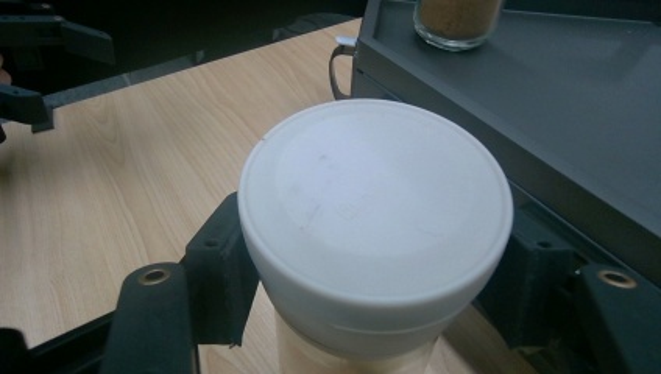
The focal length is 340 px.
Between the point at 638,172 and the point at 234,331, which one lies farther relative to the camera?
the point at 638,172

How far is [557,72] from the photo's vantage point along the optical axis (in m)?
0.26

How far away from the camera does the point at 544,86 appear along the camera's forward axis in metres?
0.25

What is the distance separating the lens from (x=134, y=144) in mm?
391

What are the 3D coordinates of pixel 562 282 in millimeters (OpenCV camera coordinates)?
(49, 20, 72)

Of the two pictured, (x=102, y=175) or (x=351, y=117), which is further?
(x=102, y=175)

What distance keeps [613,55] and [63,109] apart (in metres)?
0.60

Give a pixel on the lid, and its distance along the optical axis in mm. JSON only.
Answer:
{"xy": [374, 194], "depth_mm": 71}

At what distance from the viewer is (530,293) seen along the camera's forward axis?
0.07 meters

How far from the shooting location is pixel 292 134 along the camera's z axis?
0.268ft

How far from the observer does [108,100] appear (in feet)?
1.47

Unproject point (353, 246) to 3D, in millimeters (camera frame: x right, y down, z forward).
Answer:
(4, 11, 63)

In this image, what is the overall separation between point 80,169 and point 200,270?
38.4cm

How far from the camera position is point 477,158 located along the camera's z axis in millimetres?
79

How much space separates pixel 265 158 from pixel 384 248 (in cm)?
3.4

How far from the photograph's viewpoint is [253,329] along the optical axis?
258 millimetres

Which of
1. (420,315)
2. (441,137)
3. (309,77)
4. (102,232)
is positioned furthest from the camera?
(309,77)

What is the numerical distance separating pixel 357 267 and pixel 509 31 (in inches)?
12.52
